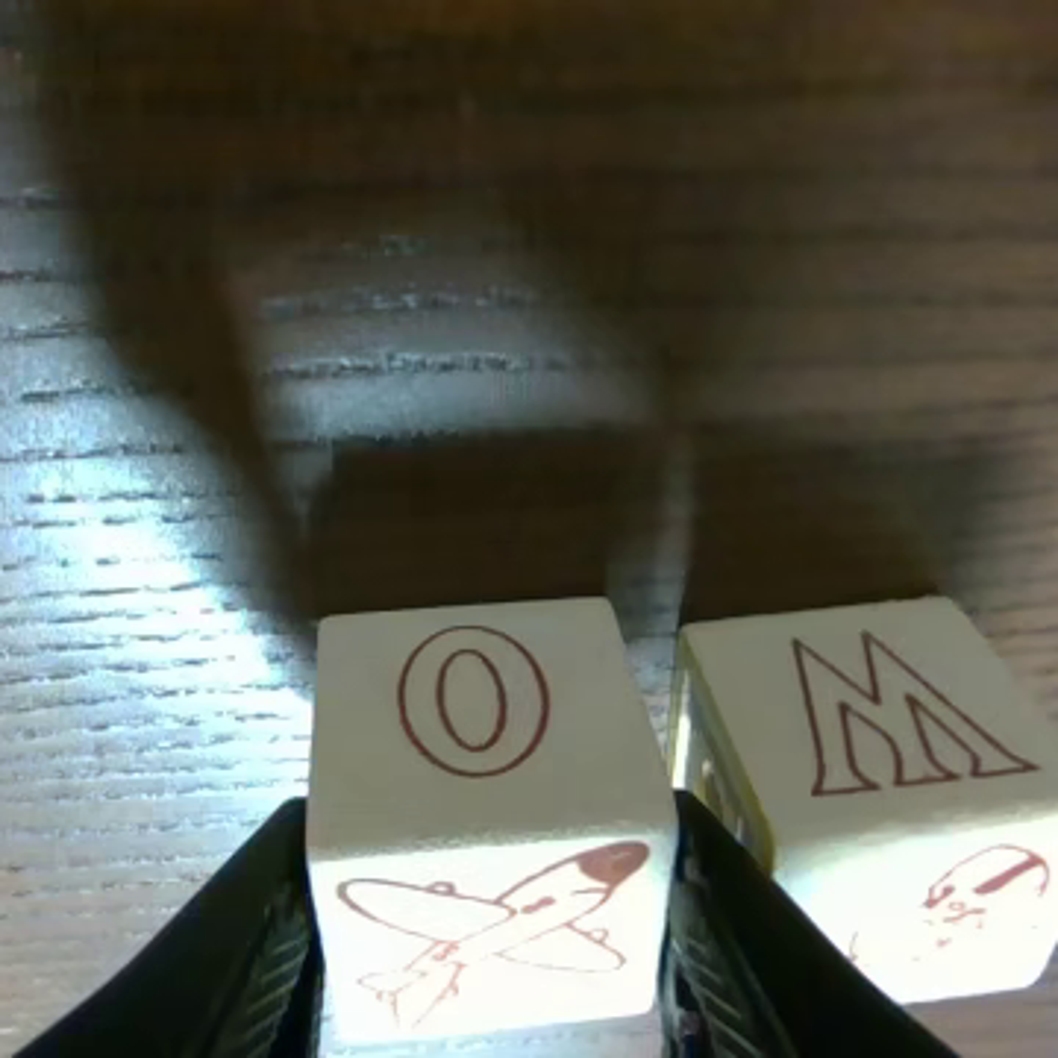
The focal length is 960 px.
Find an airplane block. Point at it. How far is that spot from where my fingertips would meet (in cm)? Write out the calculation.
Where the fingertips would meet: pixel (471, 875), depth: about 9.5 cm
Airplane block: pixel (492, 818), depth: about 7.8 cm
Forward = object depth - fingertip depth = 7.8 - 9.5 = -1.7 cm
Right of the fingertips: about 0.2 cm
Down from the fingertips: about -1.1 cm
Straight-line distance = sqrt(forward^2 + right^2 + down^2) = sqrt((-1.7)^2 + 0.2^2 + (-1.1)^2) = 2.0 cm
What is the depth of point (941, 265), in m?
0.087
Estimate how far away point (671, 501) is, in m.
0.098
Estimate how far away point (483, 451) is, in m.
0.092
